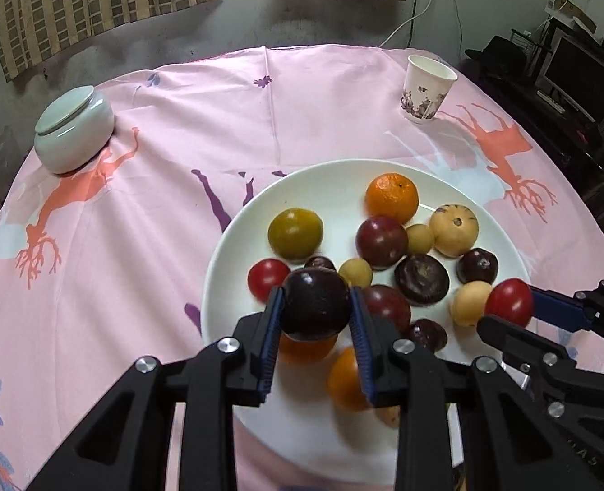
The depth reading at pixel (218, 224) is 0.240m.
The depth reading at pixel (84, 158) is 0.280m.
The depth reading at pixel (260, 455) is 0.144m.
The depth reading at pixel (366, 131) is 0.319m.
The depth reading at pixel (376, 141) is 0.308m.
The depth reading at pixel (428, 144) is 0.311m.
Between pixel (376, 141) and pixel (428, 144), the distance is 0.072m.
